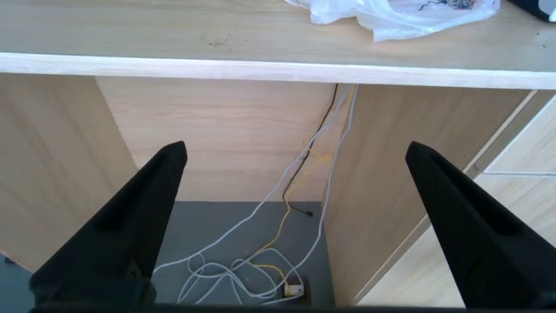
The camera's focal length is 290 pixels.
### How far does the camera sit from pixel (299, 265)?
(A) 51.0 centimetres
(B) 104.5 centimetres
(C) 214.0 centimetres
(B)

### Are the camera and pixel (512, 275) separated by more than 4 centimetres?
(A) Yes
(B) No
(A)

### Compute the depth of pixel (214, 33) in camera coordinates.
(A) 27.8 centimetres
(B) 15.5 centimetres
(A)

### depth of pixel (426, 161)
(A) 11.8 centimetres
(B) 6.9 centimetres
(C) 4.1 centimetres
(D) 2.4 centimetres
(A)

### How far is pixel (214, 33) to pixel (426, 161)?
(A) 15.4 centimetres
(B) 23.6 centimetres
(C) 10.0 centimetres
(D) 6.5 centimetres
(B)

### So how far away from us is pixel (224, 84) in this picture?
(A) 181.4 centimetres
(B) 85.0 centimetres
(B)

